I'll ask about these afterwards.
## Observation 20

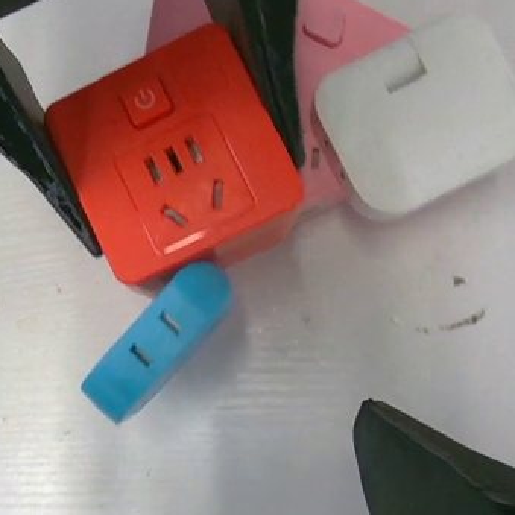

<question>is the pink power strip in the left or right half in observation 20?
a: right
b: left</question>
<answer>a</answer>
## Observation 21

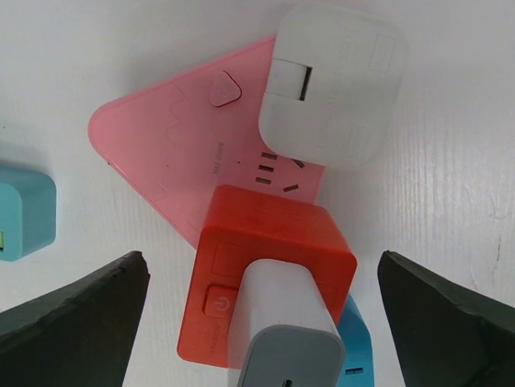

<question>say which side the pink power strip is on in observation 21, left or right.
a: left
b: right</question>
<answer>a</answer>
